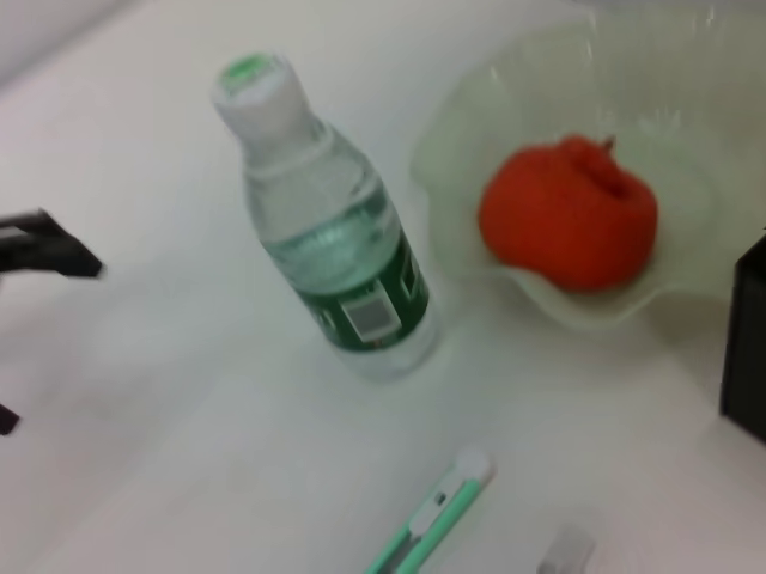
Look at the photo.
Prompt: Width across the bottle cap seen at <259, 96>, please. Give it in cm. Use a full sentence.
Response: The width of the bottle cap seen at <259, 96> is 3.1 cm.

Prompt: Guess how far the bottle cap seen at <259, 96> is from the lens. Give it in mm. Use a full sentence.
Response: The estimated depth of the bottle cap seen at <259, 96> from the camera is 254 mm.

